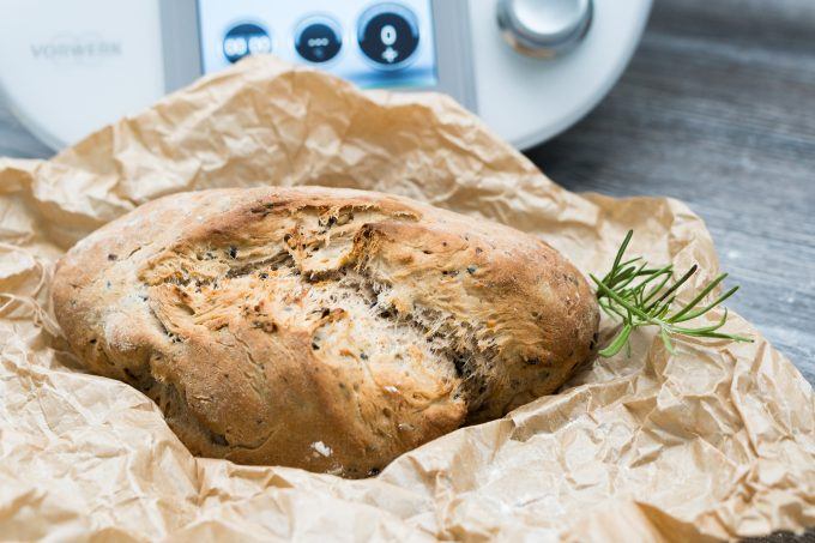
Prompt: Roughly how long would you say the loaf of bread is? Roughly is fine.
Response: 177 mm.

